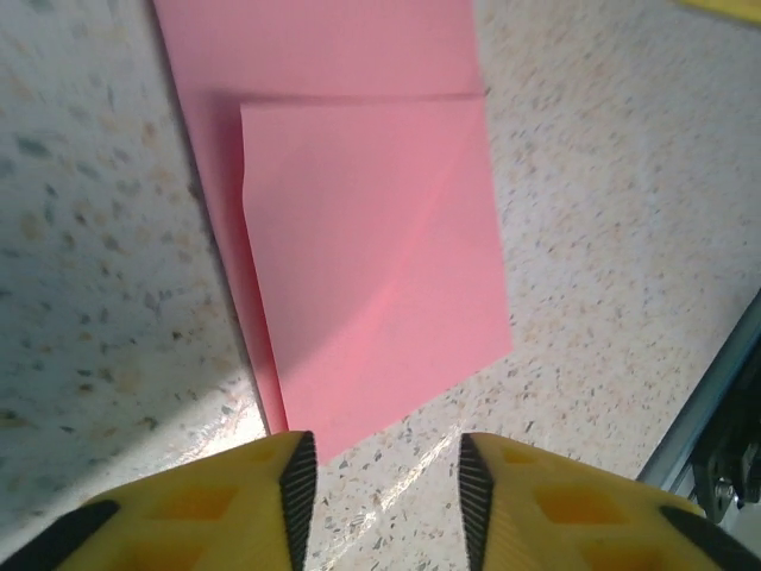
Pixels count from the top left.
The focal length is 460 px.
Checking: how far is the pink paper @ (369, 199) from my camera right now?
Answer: 13.2 cm
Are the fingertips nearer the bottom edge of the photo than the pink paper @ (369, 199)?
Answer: yes
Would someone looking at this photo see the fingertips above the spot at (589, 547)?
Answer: yes
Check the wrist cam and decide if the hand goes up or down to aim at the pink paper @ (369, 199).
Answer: up
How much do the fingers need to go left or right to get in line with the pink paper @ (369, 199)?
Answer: 0.6 cm left
